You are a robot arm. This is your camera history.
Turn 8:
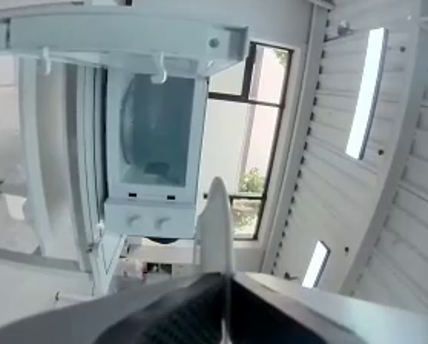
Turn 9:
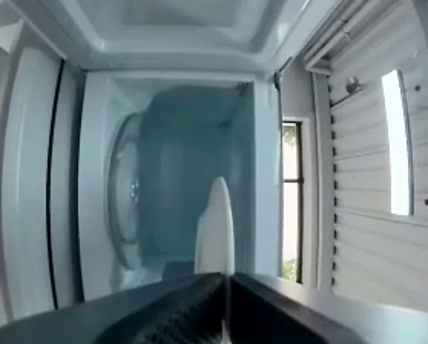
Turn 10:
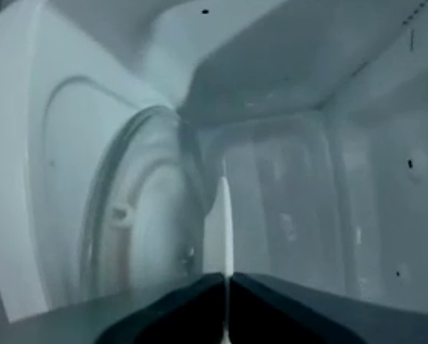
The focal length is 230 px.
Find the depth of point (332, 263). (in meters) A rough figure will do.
0.3
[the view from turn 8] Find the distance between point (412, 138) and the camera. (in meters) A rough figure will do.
1.6
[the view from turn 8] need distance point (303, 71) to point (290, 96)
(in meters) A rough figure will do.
0.4
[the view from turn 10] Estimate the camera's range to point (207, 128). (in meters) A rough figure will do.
0.3
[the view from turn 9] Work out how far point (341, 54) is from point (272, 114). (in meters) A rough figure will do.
3.3
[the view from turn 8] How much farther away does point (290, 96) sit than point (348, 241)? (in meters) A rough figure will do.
1.0
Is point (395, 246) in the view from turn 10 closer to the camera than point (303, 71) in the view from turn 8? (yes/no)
yes
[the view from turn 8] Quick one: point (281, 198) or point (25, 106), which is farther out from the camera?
point (281, 198)
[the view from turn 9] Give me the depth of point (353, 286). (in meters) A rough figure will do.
2.5
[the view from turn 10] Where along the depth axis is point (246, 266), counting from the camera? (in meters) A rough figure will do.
0.3
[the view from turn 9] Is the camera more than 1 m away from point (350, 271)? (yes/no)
yes
